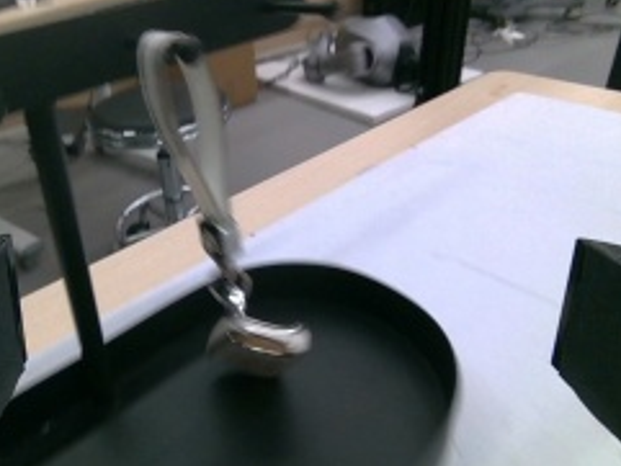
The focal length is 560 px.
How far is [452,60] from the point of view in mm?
1475

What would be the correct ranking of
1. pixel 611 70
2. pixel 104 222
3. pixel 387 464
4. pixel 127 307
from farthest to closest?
1. pixel 611 70
2. pixel 104 222
3. pixel 127 307
4. pixel 387 464

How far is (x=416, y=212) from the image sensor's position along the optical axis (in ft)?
1.482

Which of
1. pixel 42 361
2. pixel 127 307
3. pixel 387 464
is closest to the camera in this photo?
pixel 387 464

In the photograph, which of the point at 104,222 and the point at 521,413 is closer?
the point at 521,413

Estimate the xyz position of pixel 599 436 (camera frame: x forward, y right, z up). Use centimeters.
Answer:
(28.1, 13.3, -9.5)

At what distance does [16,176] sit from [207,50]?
193.9cm

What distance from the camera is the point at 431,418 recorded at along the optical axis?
0.926 feet

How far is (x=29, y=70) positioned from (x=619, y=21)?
398.3cm

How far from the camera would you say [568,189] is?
0.481m

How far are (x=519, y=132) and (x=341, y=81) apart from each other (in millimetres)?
2131

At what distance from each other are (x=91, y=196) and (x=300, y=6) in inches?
68.38

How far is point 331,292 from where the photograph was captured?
0.345 m

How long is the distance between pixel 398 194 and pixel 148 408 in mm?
277

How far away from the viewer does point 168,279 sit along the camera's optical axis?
40.1 cm

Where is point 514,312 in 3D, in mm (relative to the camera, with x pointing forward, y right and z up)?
(354, 120, -48)

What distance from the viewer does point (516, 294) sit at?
0.368 meters

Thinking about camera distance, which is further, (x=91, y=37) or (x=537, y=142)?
(x=537, y=142)

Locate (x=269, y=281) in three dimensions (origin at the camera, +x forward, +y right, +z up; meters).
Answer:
(0.344, -0.026, -0.030)

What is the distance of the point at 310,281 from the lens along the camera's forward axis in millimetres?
345

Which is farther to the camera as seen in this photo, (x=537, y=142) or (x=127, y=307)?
(x=537, y=142)

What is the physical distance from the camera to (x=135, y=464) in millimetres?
254

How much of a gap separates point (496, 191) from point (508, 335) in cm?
17.4
